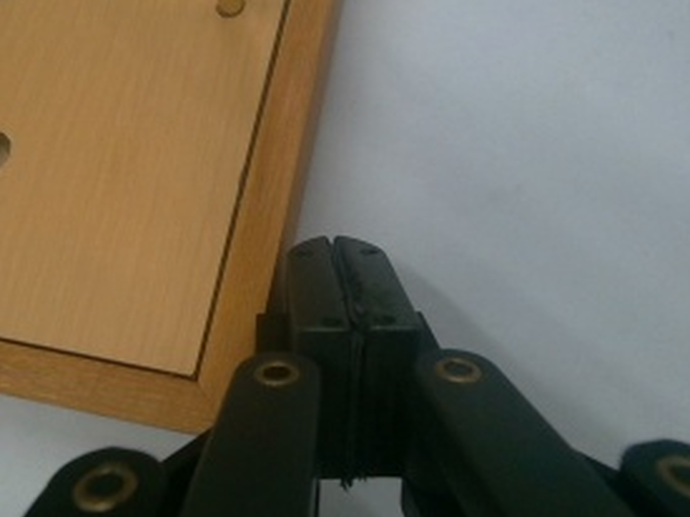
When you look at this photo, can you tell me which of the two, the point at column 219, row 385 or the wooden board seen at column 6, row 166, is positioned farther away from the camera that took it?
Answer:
the wooden board seen at column 6, row 166
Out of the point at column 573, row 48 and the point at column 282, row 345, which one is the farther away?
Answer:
the point at column 573, row 48
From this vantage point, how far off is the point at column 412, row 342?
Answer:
75 mm
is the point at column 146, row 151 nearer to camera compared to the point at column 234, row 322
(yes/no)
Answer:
no
